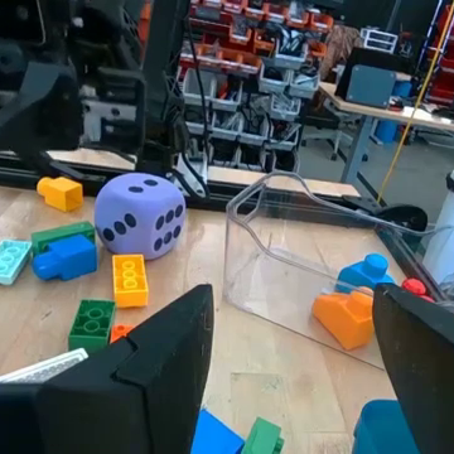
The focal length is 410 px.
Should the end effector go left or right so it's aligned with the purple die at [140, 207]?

Left.

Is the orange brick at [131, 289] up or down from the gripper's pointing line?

Down.

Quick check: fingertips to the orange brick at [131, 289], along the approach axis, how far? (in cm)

~26.0 cm.

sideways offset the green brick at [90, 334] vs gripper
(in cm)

Left by 15.0 cm.

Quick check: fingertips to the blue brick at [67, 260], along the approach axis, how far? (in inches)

~11.1 in.

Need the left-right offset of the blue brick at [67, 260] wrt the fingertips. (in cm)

Left by 20.2 cm.

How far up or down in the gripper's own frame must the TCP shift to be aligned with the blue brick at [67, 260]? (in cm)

Down by 12.1 cm.

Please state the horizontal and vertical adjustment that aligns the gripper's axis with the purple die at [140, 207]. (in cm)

Left by 13.5 cm and down by 7.9 cm.

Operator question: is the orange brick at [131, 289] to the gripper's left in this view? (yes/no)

Yes.

